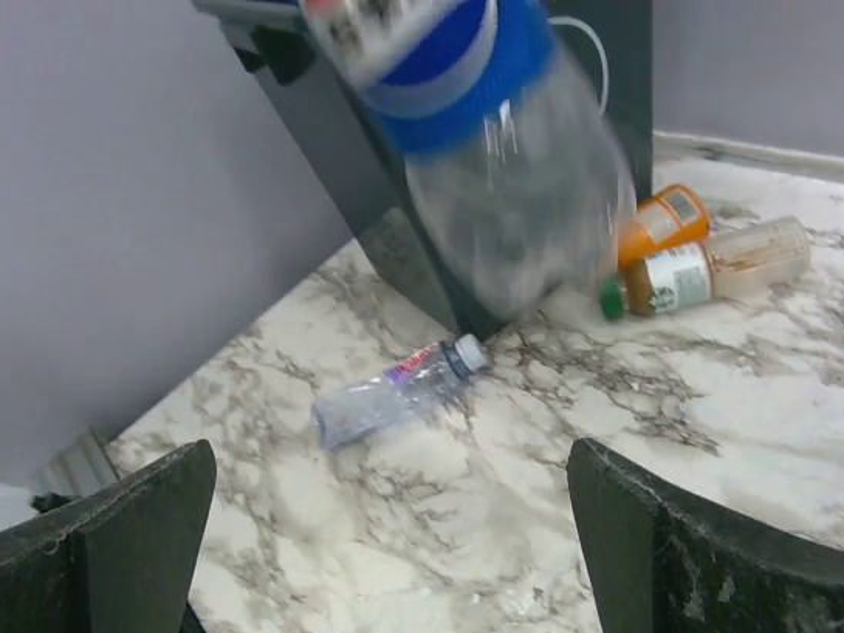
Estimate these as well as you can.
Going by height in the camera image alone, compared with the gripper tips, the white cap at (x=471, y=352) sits higher.
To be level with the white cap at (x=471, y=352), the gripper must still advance 296 millimetres.
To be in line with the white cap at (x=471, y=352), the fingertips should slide 62 millimetres to the right.
